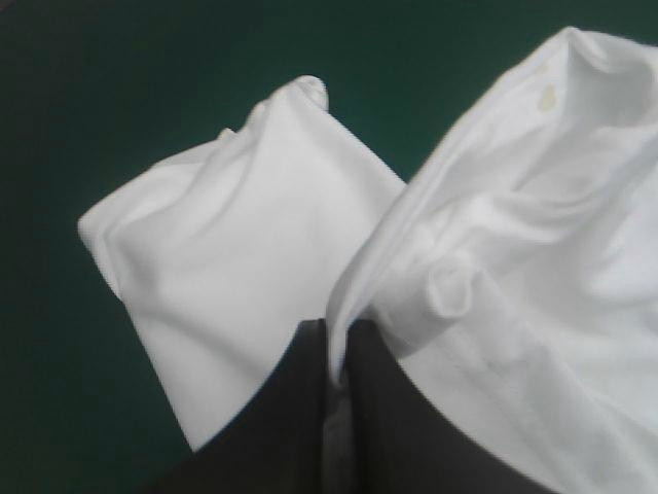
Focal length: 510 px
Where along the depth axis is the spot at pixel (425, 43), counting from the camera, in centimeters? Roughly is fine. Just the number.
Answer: 33
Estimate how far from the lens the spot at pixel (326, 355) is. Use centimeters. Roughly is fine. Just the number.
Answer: 10
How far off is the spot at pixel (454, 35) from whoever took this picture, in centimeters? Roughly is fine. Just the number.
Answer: 32
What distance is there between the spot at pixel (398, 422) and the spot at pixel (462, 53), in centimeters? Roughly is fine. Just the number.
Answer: 28
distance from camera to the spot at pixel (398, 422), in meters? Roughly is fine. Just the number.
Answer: 0.08
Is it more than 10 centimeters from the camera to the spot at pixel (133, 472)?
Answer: yes
